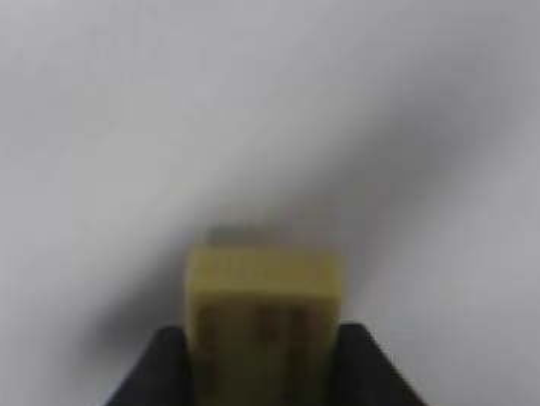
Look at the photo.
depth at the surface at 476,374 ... 13.2 centimeters
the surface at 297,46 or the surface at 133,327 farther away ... the surface at 133,327
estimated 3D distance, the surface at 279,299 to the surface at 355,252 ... 2.7 centimeters
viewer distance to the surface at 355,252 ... 12.1 centimeters
